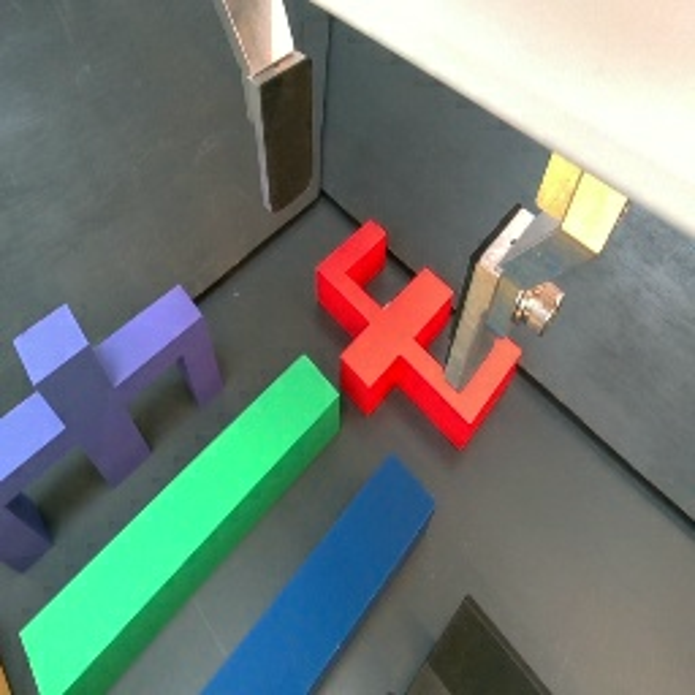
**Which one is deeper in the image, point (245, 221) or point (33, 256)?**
Point (245, 221)

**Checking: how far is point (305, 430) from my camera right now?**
About 0.276 m

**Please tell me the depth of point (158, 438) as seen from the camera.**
About 0.314 m

